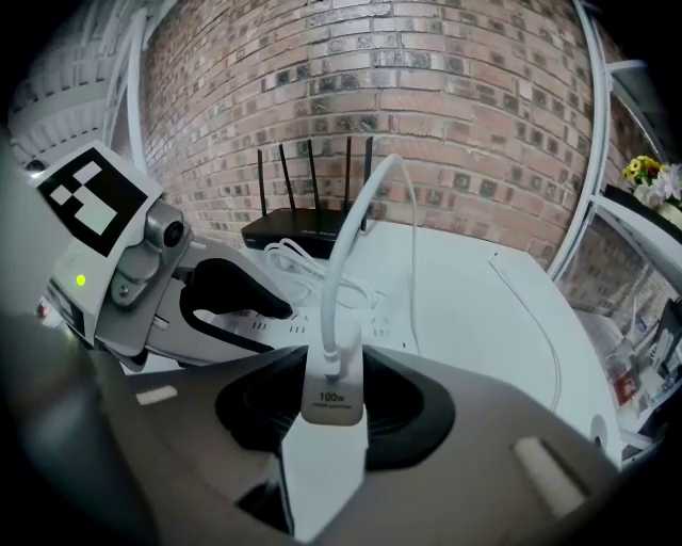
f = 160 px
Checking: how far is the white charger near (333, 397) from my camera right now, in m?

0.074 m

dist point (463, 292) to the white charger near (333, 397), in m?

0.256 m

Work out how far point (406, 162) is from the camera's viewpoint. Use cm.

35.2 cm

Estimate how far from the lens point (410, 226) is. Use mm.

432 mm

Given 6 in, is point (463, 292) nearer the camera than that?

No

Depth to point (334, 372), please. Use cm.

7.6 cm

